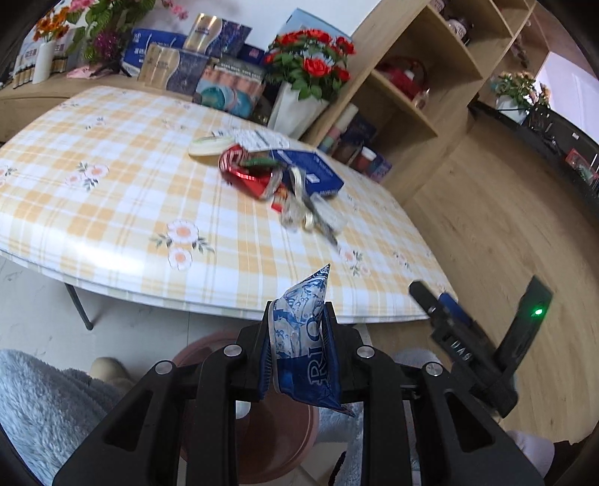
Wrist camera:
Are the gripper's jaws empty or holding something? Holding something
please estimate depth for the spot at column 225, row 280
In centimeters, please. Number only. 23.9
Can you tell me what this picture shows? A black gripper holds a blue and white wrapper above a reddish-brown bin, beside a table with a checked floral cloth, some litter, boxes and flowers.
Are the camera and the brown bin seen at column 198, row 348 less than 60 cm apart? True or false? True
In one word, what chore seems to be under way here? Cleaning
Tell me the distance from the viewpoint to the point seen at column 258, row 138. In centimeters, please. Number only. 48.1
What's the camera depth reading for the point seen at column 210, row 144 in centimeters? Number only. 32.9
